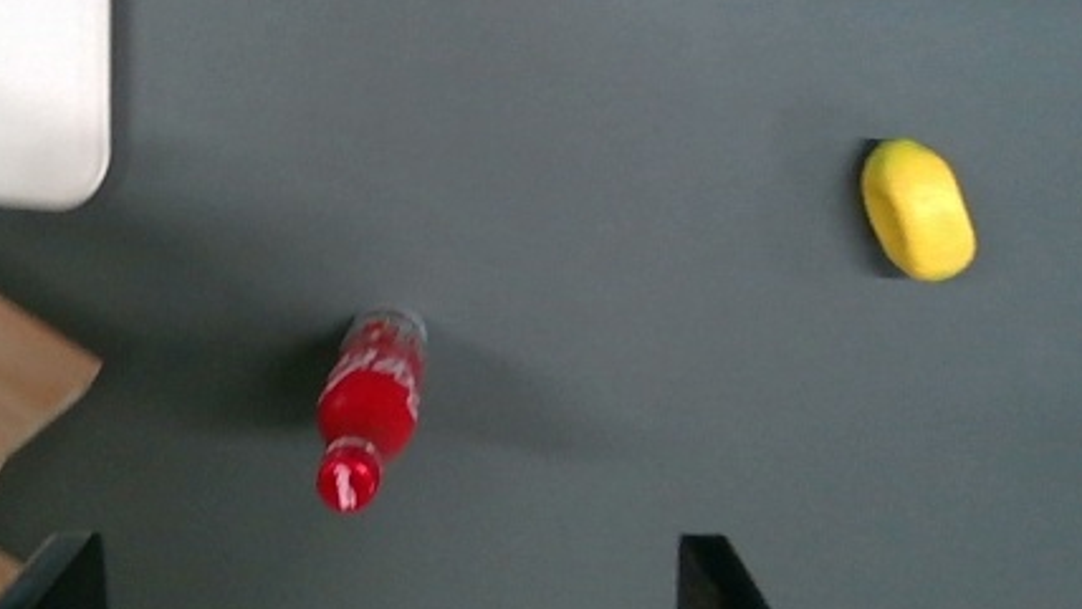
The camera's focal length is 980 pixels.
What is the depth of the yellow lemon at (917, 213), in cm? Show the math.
True size ≈ 8.5 cm
Edges: (893, 141), (940, 280)
Size in the image = sqrt((940 - 893)^2 + (280 - 141)^2) = 147 px
Distance from the camera = focal length * true size / size in the image = 980 * 8.5 / 147 = 56.7 cm
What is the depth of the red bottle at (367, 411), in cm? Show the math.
True size ≈ 5.2 cm
Edges: (318, 406), (416, 416)
Size in the image = sqrt((416 - 318)^2 + (416 - 406)^2) = 99 px
Distance from the camera = focal length * true size / size in the image = 980 * 5.2 / 99 = 51.5 cm
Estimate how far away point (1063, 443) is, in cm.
62.7
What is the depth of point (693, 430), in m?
0.631
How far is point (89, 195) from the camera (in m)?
0.605
